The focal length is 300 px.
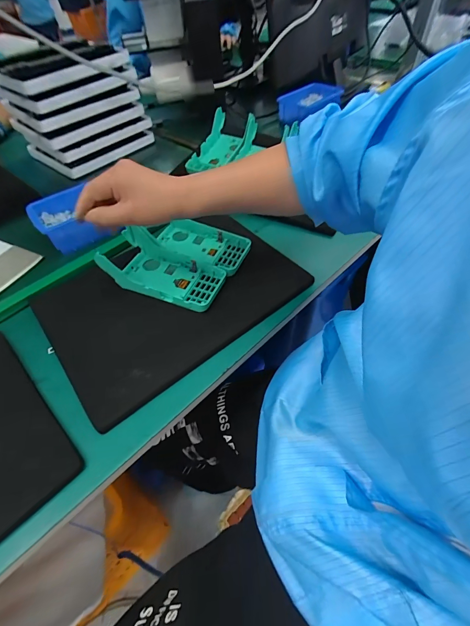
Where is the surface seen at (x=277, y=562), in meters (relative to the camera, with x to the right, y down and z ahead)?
(0.043, 0.255, 0.305)

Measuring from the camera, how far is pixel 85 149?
65.5 cm

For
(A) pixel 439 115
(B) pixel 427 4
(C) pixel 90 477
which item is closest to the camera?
(A) pixel 439 115

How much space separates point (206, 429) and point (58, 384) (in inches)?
9.19

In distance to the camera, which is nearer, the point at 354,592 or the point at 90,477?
the point at 354,592

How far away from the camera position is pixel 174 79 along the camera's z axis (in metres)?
0.749

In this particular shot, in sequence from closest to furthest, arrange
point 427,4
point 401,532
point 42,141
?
point 401,532, point 42,141, point 427,4

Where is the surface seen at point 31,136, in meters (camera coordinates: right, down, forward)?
(-0.432, -0.375, 0.661)

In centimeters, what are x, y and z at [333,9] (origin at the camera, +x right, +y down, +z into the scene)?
(23.2, -71.5, 72.7)

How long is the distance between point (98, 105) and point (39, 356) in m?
0.532

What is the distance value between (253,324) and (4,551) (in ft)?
1.096

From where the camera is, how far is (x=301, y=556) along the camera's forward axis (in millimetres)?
261

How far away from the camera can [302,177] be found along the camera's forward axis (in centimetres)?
33.7

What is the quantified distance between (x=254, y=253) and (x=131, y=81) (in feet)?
1.628

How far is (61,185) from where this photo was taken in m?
0.675

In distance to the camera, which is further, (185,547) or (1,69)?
(185,547)

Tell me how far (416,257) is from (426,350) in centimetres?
5.2

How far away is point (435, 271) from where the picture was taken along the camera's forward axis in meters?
0.157

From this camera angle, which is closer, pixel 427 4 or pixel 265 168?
pixel 265 168

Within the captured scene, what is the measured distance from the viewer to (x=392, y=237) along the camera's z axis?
17.5 cm

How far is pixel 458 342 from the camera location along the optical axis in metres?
0.141

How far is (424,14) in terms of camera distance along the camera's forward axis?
2.758 feet

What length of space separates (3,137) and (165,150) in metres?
0.486
